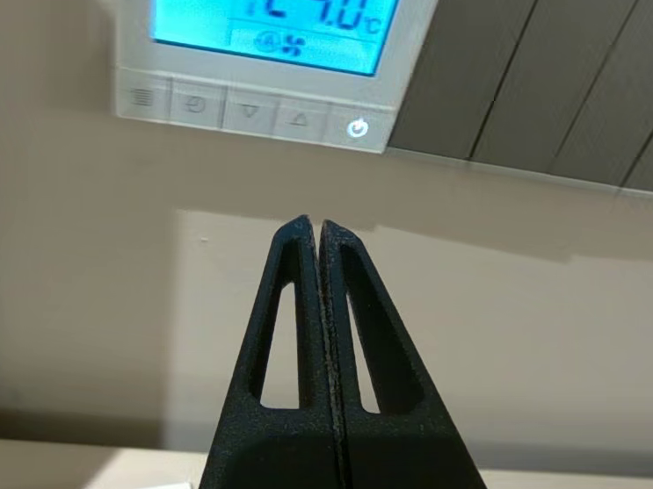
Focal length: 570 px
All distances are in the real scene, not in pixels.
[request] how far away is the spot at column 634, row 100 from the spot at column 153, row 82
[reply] 0.149 metres
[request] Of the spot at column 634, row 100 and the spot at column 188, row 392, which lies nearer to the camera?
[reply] The spot at column 634, row 100
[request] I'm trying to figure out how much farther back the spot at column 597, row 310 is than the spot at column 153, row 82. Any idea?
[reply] 0.112 metres
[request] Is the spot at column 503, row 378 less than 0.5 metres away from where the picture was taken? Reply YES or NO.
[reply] YES
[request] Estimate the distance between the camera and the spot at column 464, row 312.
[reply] 0.267 metres
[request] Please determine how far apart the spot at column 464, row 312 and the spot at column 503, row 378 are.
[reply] 0.060 metres
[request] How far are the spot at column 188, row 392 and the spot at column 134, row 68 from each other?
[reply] 0.179 metres
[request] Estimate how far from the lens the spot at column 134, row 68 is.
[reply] 0.160 metres
